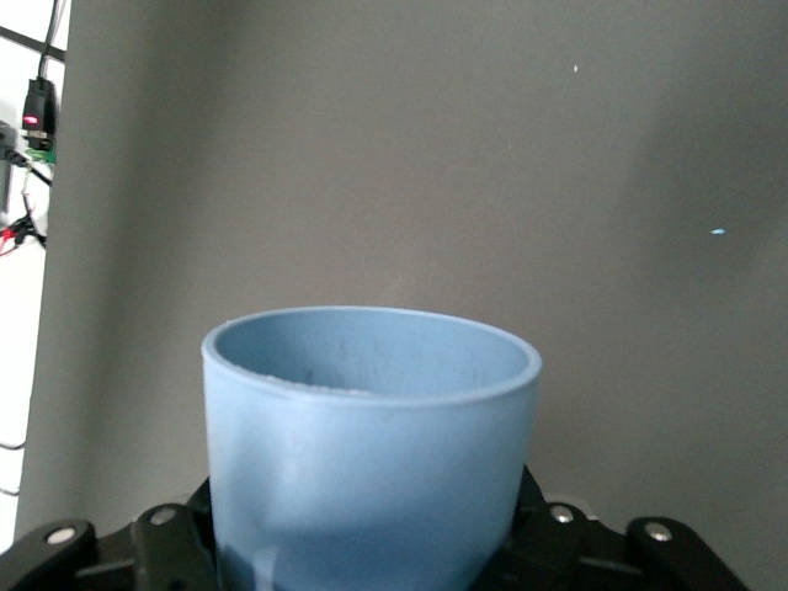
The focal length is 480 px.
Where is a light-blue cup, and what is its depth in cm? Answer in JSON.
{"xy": [371, 427], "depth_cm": 8.0}
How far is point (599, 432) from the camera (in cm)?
40.8
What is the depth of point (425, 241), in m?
0.422
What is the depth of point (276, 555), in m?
0.088
